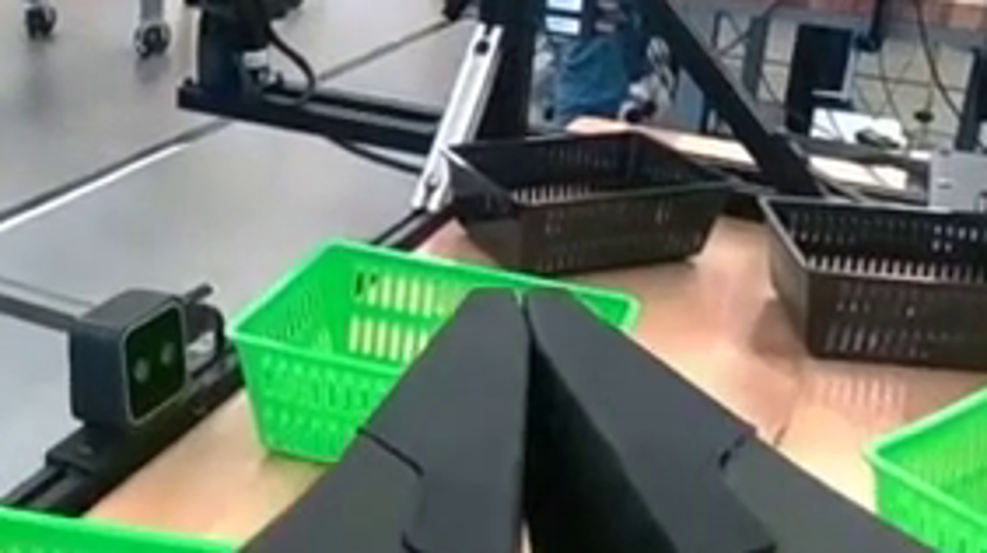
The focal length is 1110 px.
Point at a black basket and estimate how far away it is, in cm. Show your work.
Position in the image: (582, 201)
Opposite edges: (458, 216), (729, 186)
Size in the image = √((729 - 458)² + (216 - 186)²) = 273 px
Physical size ≈ 17.0 cm
Distance from the camera = focal length × physical size / size in the image = 1110 × 17.0 / 273 = 69.1 cm
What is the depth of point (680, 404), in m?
0.075
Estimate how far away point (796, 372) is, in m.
0.568
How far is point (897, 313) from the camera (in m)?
0.577
